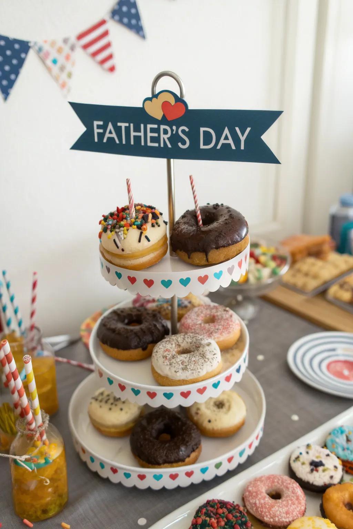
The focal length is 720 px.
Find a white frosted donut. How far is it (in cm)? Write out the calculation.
Pixel: (185, 360)
Opposite edges: (152, 364), (220, 355)
Apparent span = √((220 - 152)² + (364 - 355)²) = 69 px
Real span ≈ 7.7 cm
Depth = focal length × real span / apparent span = 720 × 7.7 / 69 = 80.3 cm
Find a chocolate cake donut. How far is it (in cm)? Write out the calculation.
Pixel: (209, 235)
Opposite edges: (170, 243), (248, 226)
Apparent span = √((248 - 170)² + (243 - 226)²) = 80 px
Real span ≈ 8.7 cm
Depth = focal length × real span / apparent span = 720 × 8.7 / 80 = 78.3 cm
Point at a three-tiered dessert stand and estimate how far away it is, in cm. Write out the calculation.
Pixel: (158, 395)
Opposite edges: (158, 487), (180, 81)
Apparent span = √((180 - 158)² + (487 - 81)²) = 407 px
Real span ≈ 46.4 cm
Depth = focal length × real span / apparent span = 720 × 46.4 / 407 = 82.1 cm
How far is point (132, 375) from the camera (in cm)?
82.4
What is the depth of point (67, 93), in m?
1.020
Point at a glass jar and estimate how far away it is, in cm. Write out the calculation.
Pixel: (38, 476)
Opposite edges: (36, 520), (49, 423)
Apparent span = √((49 - 36)² + (520 - 423)²) = 98 px
Real span ≈ 10.7 cm
Depth = focal length × real span / apparent span = 720 × 10.7 / 98 = 78.6 cm
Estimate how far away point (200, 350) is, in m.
0.810
